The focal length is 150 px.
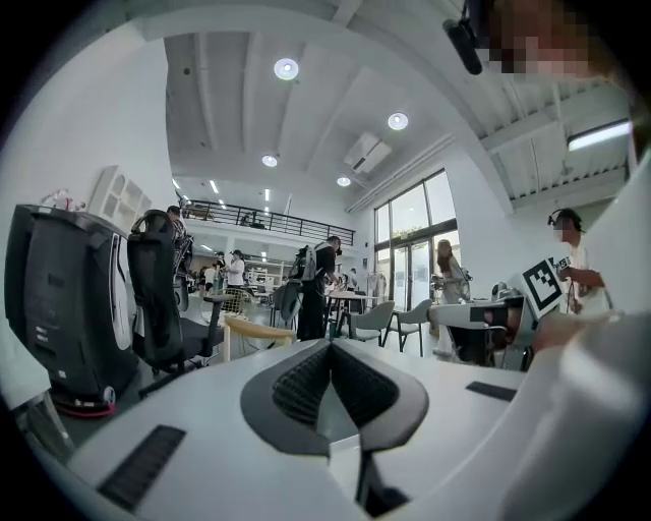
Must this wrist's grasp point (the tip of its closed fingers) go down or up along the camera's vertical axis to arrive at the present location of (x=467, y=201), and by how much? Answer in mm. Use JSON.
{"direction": "up", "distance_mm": 1542}

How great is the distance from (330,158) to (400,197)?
3.28 m

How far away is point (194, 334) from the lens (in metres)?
0.70

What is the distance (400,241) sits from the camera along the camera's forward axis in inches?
206.53

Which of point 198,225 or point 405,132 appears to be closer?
point 405,132

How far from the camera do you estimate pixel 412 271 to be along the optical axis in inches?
186.06

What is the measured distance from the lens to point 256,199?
6603 mm

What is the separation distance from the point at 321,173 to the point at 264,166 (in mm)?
2562

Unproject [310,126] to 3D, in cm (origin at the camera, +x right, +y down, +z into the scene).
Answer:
(-64.9, -485.1, 439.2)

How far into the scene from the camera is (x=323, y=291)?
1674 mm

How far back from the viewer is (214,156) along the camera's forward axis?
4794 mm

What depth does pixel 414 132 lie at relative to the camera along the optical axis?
372.4 cm

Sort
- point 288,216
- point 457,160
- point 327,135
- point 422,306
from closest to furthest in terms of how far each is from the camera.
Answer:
point 422,306 → point 457,160 → point 327,135 → point 288,216

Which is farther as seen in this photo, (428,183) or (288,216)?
(288,216)

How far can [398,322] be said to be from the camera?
4.970ft

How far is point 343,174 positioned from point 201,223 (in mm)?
6183

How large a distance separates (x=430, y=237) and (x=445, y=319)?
5029mm

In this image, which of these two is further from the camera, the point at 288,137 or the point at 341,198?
the point at 341,198

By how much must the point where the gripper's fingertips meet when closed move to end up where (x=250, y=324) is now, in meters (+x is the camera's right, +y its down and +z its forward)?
(-0.305, 0.179, 0.416)

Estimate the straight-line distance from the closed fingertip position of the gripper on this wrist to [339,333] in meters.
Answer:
1.43

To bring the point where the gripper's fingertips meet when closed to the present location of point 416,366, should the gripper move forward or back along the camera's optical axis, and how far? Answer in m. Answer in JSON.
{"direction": "back", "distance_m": 0.044}

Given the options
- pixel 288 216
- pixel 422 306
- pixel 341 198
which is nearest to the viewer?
pixel 422 306

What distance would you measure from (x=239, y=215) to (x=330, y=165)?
4380 mm

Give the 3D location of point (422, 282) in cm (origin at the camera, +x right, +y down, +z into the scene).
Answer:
(287.6, 59.4, 429.6)

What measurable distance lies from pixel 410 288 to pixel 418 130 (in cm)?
519.4

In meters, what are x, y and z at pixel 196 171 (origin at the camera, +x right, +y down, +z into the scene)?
(-5.481, -3.809, 4.651)

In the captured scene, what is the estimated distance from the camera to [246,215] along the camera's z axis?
5.94 metres
